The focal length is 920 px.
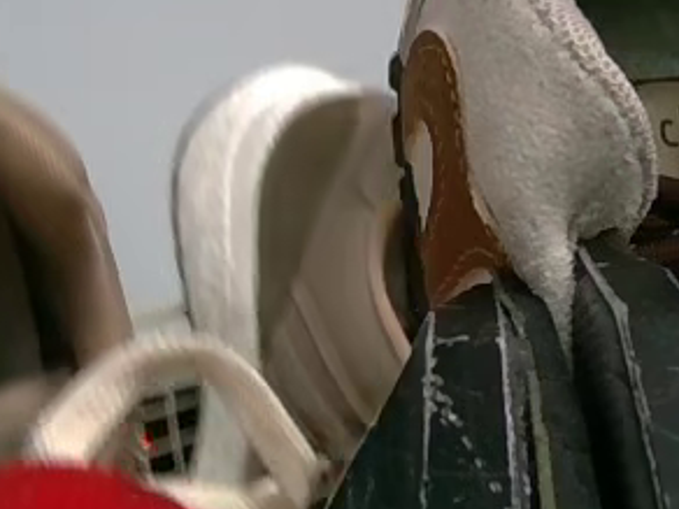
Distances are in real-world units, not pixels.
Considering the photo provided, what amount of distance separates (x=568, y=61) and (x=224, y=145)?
0.256m

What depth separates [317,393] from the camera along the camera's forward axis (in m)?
0.269

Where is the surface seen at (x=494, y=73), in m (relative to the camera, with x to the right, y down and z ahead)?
(0.015, -0.018, 0.088)

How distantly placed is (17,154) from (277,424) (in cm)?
8.2

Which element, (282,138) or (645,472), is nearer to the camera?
(645,472)

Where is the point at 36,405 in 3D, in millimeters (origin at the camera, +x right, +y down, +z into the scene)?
(-63, 32, 205)

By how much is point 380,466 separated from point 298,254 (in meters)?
0.226

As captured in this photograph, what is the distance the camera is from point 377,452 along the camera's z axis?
0.213 ft

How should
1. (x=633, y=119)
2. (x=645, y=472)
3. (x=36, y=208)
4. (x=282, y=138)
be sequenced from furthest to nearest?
1. (x=282, y=138)
2. (x=36, y=208)
3. (x=633, y=119)
4. (x=645, y=472)

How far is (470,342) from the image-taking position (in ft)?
0.239

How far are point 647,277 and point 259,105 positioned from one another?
26.7 centimetres

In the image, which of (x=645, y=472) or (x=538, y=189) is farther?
(x=538, y=189)

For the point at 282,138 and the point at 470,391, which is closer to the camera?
the point at 470,391

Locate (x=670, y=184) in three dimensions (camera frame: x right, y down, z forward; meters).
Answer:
(0.038, -0.008, 0.101)

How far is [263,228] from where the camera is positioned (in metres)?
0.309

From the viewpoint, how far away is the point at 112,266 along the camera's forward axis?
0.740ft

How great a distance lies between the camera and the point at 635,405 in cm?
6.3

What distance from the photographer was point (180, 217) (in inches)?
13.16

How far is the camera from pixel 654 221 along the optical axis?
10.0 centimetres

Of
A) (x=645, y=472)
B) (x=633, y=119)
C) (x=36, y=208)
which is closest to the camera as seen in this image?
(x=645, y=472)

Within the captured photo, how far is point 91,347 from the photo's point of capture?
0.717 ft

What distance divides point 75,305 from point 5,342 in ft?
0.064
